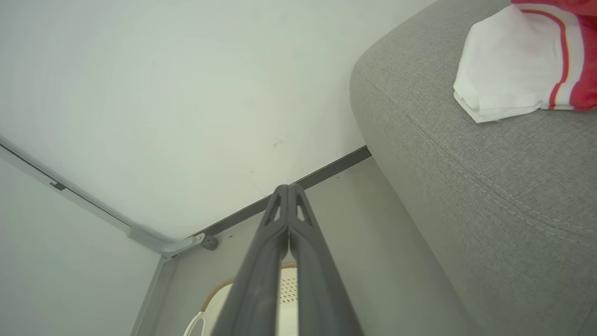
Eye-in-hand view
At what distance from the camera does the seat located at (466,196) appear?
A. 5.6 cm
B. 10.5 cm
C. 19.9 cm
C

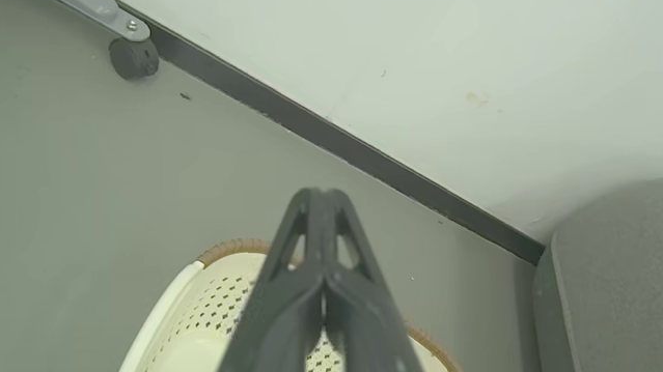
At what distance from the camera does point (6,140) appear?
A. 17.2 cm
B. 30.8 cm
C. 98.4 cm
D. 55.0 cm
D

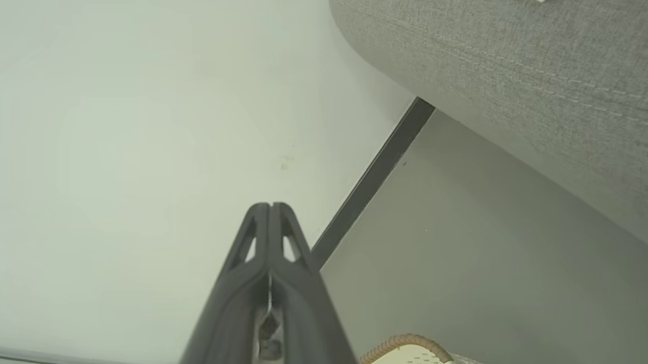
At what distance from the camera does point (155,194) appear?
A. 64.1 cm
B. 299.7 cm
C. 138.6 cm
A

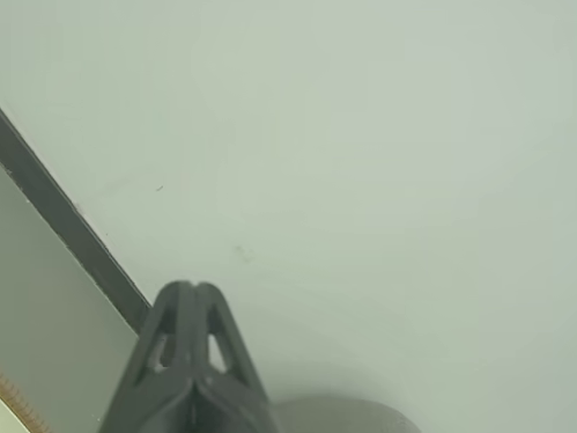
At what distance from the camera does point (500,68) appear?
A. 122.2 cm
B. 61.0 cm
B

